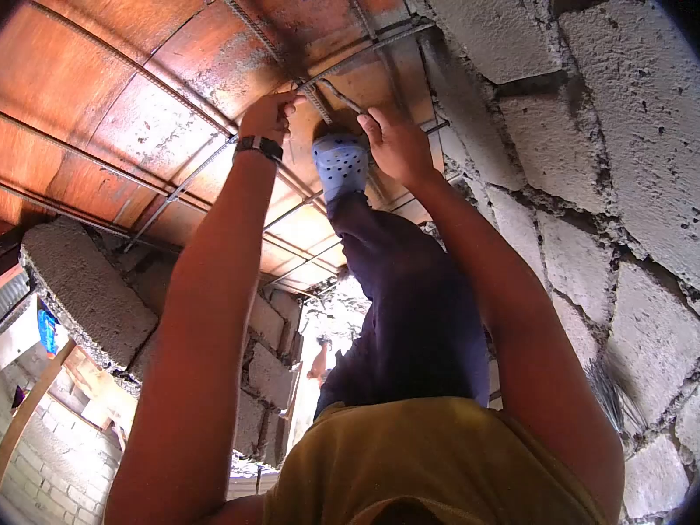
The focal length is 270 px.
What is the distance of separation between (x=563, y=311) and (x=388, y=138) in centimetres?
54.1

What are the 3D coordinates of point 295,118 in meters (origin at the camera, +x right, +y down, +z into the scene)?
(-0.111, -0.299, 0.491)

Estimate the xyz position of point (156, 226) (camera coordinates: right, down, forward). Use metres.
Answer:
(-0.495, -0.096, 0.556)

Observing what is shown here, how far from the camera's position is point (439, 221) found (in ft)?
1.13

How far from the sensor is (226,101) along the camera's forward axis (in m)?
0.38

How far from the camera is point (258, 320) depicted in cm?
89.4

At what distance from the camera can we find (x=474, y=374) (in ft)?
0.99

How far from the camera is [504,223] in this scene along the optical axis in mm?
622

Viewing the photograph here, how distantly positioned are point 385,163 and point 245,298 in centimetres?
27.1

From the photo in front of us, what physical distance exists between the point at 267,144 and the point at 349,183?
1.029 ft

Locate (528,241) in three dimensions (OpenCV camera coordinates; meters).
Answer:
(0.413, -0.052, 0.523)

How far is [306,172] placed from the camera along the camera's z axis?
0.64 meters

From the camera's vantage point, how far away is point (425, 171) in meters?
0.37

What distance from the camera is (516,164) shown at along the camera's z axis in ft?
1.31

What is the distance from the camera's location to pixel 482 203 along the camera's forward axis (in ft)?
2.31
